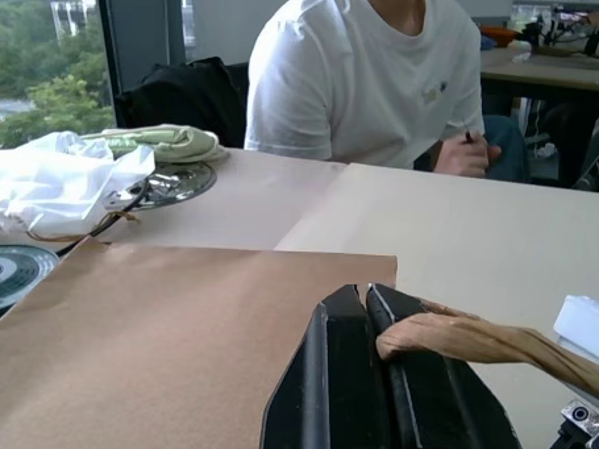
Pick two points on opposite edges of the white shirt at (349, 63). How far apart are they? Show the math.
Physical size ≈ 38.7 cm
Endpoints: (252, 55), (479, 75)
Apparent size = √((479 - 252)² + (75 - 55)²) = 228 px
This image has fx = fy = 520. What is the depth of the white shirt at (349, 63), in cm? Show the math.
Distance = focal length × physical size / apparent size = 520 × 38.7 / 228 = 88.3 cm
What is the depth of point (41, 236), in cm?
43.8
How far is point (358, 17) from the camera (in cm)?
78.3
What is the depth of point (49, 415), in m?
0.15
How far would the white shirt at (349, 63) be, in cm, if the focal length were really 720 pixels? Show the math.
Distance = focal length × physical size / apparent size = 720 × 38.7 / 228 = 122.2 cm
